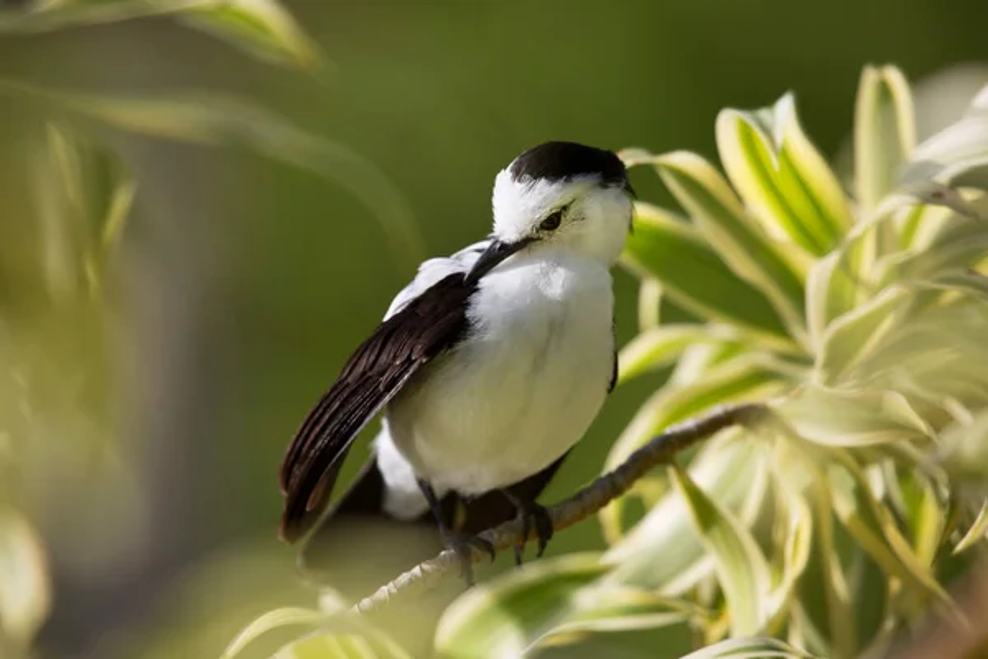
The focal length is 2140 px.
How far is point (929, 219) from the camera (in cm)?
50.9
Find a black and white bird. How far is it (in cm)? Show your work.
Position in the image: (481, 363)
Edges: (293, 541), (623, 165)
Size in pixels = √((623 − 293)² + (541 − 165)²) = 500 px
True size ≈ 9.8 cm
Depth = focal length × true size ÷ size in pixels = 2140 × 9.8 ÷ 500 = 41.9 cm
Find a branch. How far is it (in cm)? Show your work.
Position in the image: (577, 503)
Edges: (356, 612), (758, 404)
Size in pixels = √((758 − 356)² + (612 − 404)²) = 453 px
True size ≈ 9.1 cm
Depth = focal length × true size ÷ size in pixels = 2140 × 9.1 ÷ 453 = 43.0 cm
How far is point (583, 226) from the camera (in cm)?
41.2
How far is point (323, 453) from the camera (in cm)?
39.5
